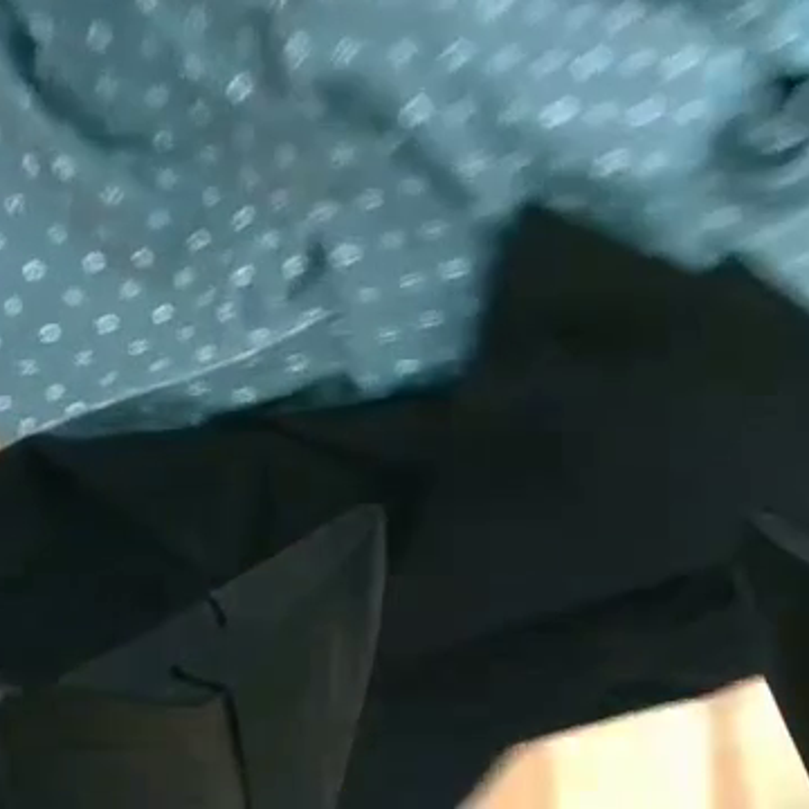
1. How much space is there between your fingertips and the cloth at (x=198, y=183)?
8.3 centimetres
